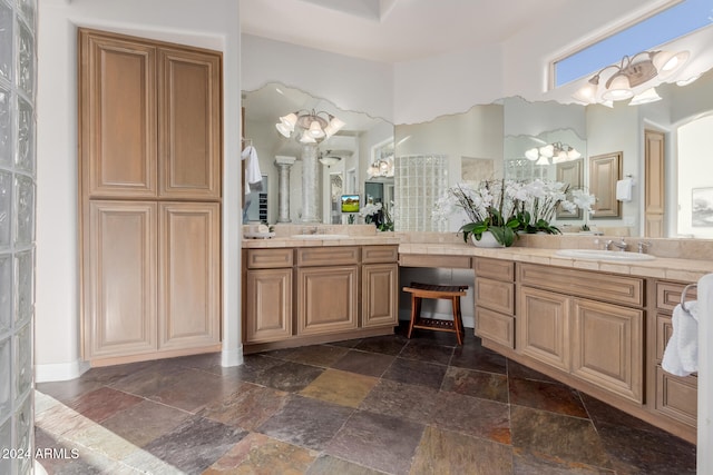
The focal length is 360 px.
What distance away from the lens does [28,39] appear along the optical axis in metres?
0.83

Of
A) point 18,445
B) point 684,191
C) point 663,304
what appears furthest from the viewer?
point 684,191

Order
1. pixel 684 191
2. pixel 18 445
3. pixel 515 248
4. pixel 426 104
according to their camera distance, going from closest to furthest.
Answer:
pixel 18 445 → pixel 684 191 → pixel 515 248 → pixel 426 104

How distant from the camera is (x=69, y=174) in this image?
226 cm

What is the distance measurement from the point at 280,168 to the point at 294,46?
1.10m

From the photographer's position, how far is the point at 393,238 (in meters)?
3.15

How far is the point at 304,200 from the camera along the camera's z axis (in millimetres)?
3336

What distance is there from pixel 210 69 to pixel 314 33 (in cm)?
100

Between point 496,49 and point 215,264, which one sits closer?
point 215,264

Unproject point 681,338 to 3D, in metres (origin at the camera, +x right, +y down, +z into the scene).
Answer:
(1.15, 0.36, 1.28)

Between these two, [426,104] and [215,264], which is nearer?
[215,264]

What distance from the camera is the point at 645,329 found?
173cm

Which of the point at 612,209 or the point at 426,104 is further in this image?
the point at 426,104

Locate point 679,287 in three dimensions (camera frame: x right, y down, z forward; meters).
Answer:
(1.42, 0.22, 1.60)

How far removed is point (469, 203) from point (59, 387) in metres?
3.14

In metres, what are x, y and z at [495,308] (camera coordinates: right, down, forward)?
(1.03, 0.53, 2.69)

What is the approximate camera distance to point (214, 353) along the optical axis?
270cm

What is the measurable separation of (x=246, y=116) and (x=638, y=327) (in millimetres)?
3025

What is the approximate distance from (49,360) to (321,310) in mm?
1757

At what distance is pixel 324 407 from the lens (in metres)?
1.92

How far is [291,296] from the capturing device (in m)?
2.78

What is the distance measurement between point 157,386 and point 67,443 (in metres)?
0.56

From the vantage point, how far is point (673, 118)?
207cm
